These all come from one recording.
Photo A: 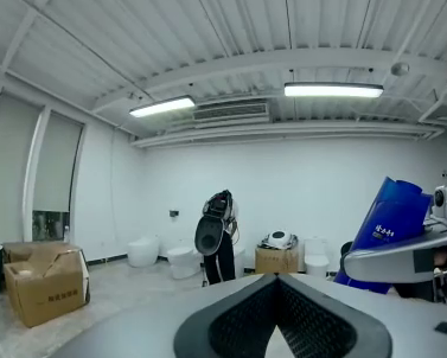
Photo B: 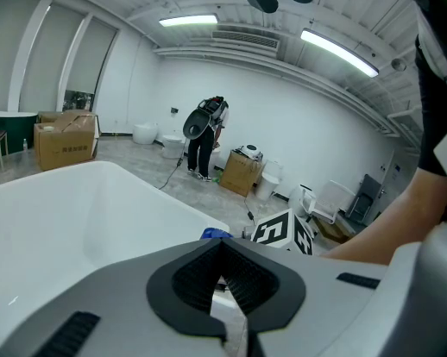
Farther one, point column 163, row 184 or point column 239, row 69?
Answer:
Point column 239, row 69 is deeper.
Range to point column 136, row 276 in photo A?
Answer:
2.81 meters from the camera.
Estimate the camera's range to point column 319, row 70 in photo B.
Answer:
Roughly 1.82 meters.
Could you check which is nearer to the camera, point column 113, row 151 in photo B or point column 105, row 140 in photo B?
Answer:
Point column 113, row 151 in photo B, I think.
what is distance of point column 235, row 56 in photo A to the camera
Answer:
It's roughly 1.92 meters from the lens.
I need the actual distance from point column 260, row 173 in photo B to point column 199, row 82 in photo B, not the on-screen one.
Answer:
Around 2.65 meters.
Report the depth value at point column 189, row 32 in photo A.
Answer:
Roughly 1.65 meters.
